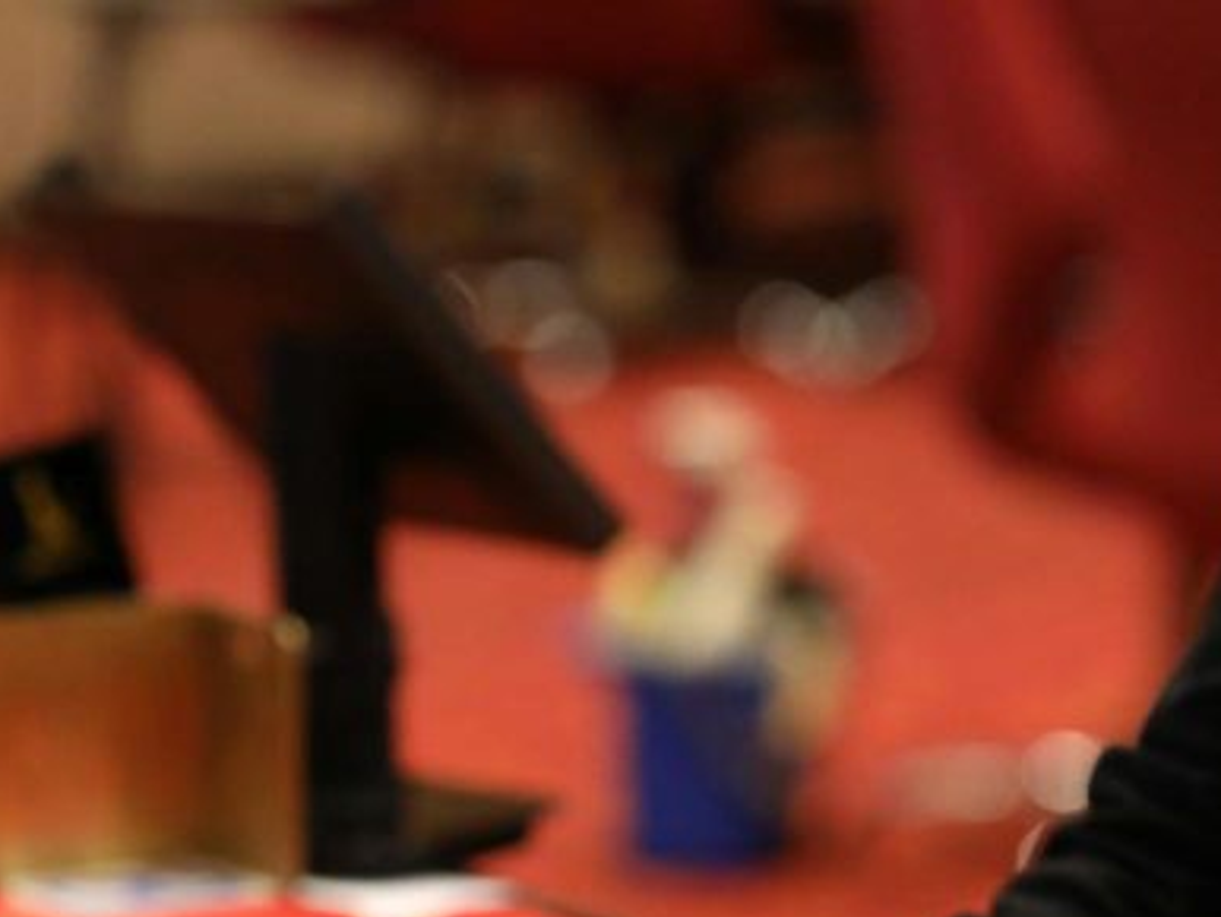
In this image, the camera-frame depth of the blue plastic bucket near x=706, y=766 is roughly 441.9 cm.
